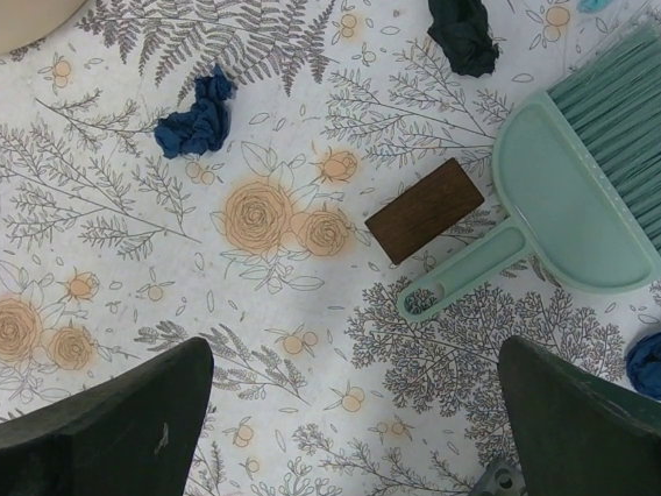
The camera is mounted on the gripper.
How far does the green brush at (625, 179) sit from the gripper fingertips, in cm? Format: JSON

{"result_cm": 20.2}

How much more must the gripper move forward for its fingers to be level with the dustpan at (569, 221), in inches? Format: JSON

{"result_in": 4.7}

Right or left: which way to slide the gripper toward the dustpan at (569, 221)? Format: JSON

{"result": "right"}

